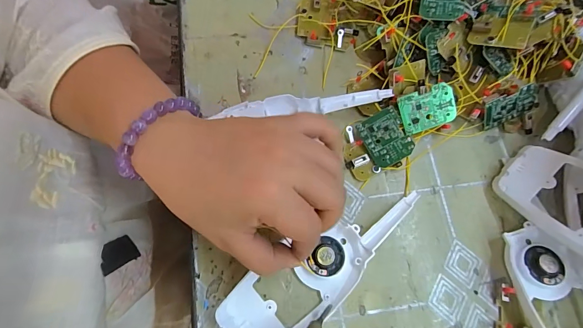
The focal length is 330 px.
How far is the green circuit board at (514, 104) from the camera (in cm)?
27.3
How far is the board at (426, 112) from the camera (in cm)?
26.9
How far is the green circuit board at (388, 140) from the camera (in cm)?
26.8
